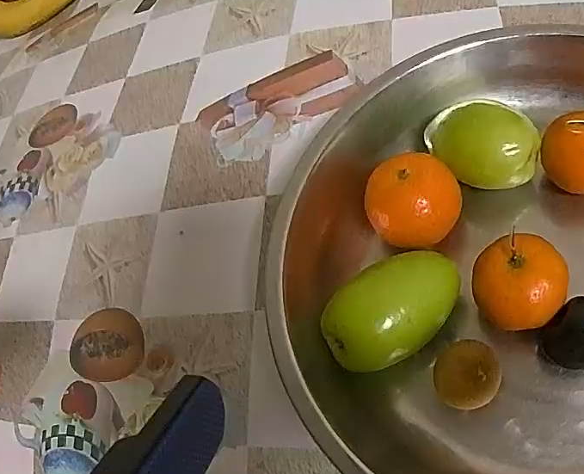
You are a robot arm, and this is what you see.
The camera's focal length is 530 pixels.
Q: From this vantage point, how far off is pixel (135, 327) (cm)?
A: Estimated at 26.1 centimeters.
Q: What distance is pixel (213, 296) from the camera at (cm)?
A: 25.2 centimeters, roughly.
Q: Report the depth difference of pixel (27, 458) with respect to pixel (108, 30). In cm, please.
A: That's about -17.0 centimeters.
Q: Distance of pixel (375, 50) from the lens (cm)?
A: 29.4 centimeters from the camera.
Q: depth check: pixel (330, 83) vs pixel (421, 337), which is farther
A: Pixel (330, 83).
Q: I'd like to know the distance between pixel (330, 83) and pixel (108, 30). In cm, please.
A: About 24.2 centimeters, straight-line.
